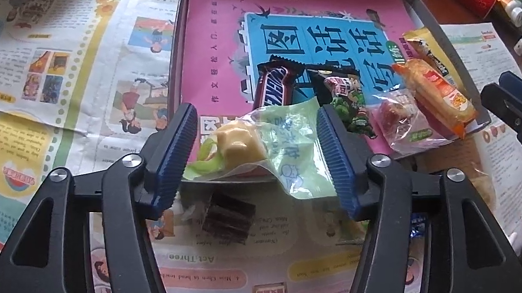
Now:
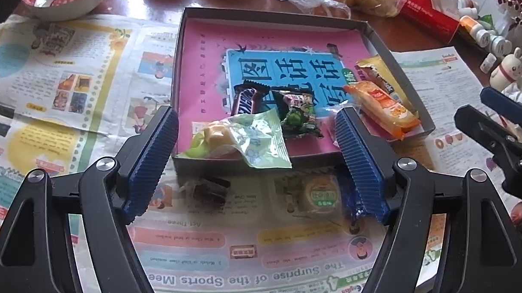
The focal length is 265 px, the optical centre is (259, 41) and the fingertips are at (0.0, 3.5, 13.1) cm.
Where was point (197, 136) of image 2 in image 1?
[208, 140]
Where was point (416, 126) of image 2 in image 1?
[473, 119]
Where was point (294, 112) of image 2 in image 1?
[341, 103]
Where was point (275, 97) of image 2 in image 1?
[312, 79]
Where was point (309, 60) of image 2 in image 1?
[348, 29]
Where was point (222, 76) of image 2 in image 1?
[239, 48]
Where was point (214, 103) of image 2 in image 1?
[230, 88]
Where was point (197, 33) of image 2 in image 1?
out of view
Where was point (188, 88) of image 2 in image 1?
[194, 66]
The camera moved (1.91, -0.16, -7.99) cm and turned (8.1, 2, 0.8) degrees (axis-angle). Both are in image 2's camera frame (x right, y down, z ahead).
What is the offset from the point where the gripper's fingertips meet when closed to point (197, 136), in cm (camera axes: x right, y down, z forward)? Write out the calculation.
Same point in image 1: (208, 140)
Lens distortion: small
With the camera's turn undone = (208, 140) rotated by (-8.1, -2, -0.8) degrees = (196, 187)
Parallax in y = 187 - 136 = 51 px
Pixels from centre = 187 - 41 = 146 px
Depth = (focal length · move down - pixels from centre · move ahead) / parallax = (265 · (-0.16) - 146 · (-7.99)) / 51 = (-42.4 - (-1166.54)) / 51 = 1124.14 / 51 = 22.0 cm
Right of the camera ≈ -5.5 cm
Down from the camera ≈ 8.4 cm
Offset = (right, down, depth) - fingertips = (-5.5, 8.4, 22.0) - (0.0, 3.5, 13.1) = (-5.5, 4.9, 8.9) cm
Would closing now pinch that exact spot? no
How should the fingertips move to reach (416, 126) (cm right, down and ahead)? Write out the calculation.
Same point in image 1: (473, 119)
Lens distortion: too large to triangulate
Depth ≈ 26.4 cm
Right of the camera ≈ 18.7 cm
Down from the camera ≈ 10.2 cm
Offset = (right, down, depth) - fingertips = (18.7, 10.2, 26.4) - (0.0, 3.5, 13.1) = (18.7, 6.7, 13.3) cm
Would closing now pinch that exact spot? no
